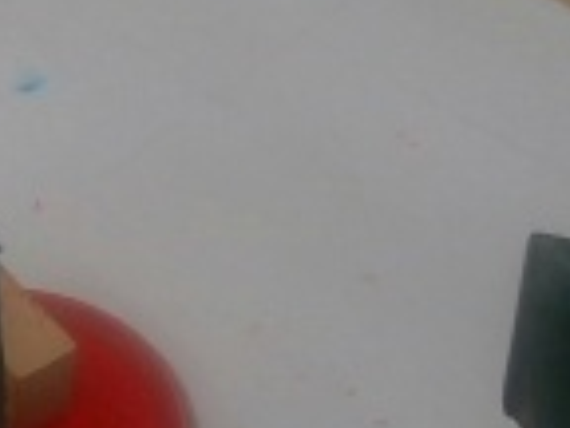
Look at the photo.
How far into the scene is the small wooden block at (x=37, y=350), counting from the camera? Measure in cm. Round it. 17 cm
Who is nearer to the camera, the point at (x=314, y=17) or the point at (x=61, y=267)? the point at (x=61, y=267)
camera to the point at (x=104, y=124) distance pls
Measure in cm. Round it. 28 cm
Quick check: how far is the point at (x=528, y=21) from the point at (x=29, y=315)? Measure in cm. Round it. 33 cm
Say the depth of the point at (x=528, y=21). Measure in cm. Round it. 44 cm
